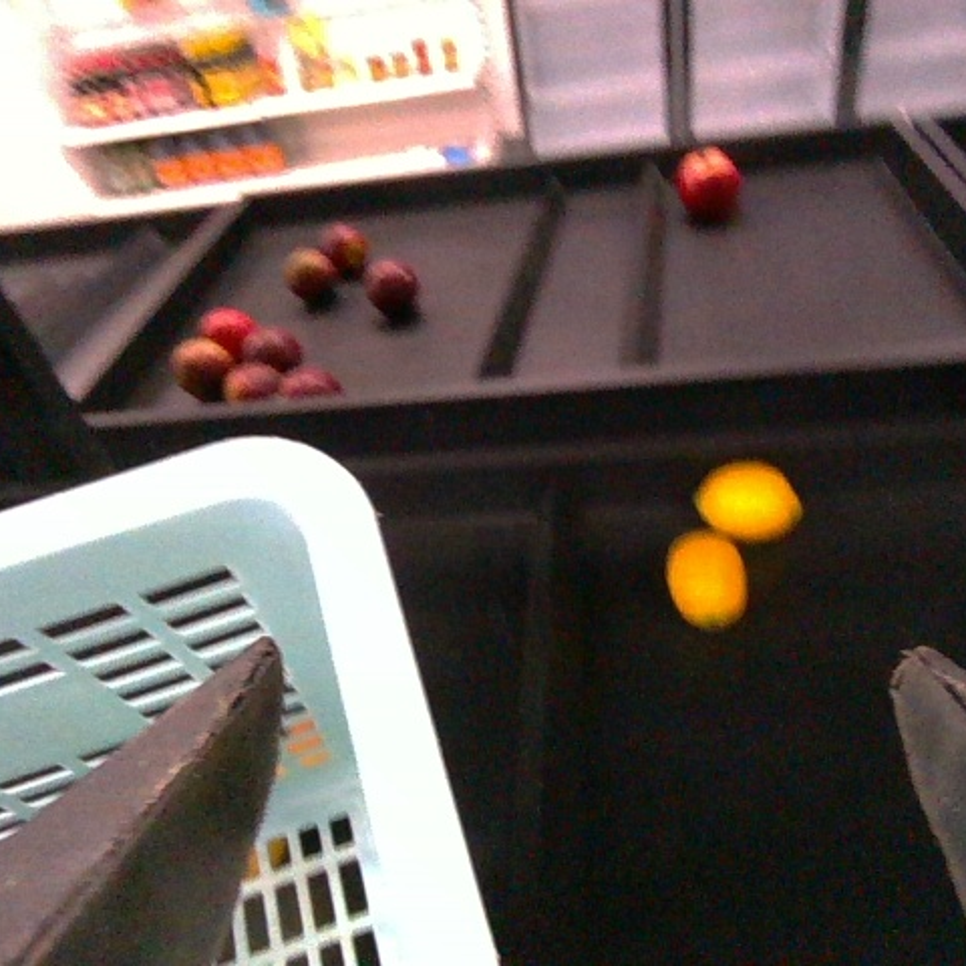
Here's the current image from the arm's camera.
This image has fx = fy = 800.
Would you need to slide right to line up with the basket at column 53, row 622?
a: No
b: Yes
a
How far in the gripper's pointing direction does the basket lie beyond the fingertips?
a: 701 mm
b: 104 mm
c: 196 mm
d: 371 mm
b
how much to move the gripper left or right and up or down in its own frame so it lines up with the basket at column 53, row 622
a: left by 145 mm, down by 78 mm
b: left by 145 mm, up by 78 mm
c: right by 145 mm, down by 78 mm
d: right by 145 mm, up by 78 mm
a
